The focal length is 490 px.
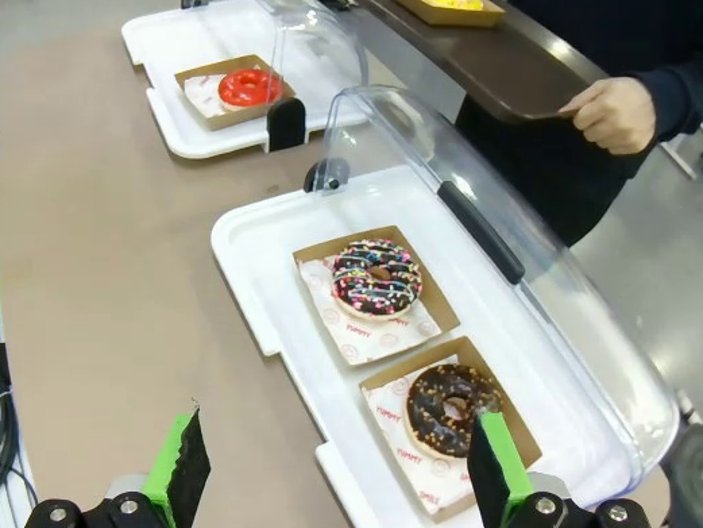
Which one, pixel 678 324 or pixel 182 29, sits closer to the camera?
pixel 182 29

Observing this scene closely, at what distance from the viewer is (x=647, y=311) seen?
1844 mm

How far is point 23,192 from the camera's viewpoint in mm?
541

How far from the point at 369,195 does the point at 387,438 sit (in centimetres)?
30.2

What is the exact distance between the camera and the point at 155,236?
0.53 meters

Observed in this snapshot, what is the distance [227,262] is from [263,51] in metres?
0.48

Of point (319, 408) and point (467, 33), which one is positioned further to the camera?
point (467, 33)

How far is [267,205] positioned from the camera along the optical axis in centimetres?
54.9

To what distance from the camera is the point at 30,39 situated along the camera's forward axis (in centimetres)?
224.1

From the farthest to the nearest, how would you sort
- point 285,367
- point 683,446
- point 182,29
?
point 683,446 > point 182,29 > point 285,367

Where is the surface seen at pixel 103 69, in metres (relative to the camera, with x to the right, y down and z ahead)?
(-0.422, -0.341, 0.721)

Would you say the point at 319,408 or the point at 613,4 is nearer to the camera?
the point at 319,408

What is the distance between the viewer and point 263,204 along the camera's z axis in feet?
1.80

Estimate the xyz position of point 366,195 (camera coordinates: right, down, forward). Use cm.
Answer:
(1.9, -8.5, 60.2)

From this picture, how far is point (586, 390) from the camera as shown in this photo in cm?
29.2

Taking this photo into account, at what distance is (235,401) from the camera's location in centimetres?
43.5

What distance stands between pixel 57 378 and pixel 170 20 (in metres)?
0.71

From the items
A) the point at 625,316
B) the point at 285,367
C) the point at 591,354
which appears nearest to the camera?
the point at 591,354

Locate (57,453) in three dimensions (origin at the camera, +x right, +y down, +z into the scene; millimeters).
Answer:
(-271, 173, 369)

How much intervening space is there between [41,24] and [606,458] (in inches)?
132.83

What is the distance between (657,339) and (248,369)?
191.9 centimetres

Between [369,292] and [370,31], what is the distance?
9.029 feet

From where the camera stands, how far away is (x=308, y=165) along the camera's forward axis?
63.9 cm
